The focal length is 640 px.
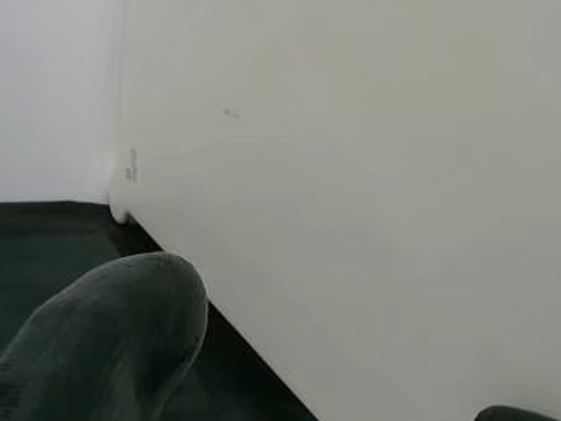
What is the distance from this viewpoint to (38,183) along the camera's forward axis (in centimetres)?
57.2

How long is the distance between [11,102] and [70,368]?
0.523 metres

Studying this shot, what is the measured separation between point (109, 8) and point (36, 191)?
168 millimetres

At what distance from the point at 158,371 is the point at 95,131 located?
0.516 meters

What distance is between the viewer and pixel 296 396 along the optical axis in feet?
1.202

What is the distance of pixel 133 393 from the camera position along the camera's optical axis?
7.3 centimetres

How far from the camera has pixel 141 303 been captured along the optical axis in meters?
0.082

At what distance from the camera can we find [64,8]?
20.76 inches

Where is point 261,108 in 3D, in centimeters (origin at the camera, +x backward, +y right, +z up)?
(-35.2, -1.0, 5.5)

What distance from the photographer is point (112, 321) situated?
75mm

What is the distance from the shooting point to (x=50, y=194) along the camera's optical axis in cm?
57.6

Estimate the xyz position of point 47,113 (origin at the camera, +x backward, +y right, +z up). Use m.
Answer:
(-0.553, -0.193, 0.081)

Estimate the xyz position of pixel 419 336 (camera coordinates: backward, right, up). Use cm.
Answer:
(-25.9, 5.8, -5.2)

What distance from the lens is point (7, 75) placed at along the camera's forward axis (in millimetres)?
531

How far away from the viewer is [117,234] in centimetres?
53.8
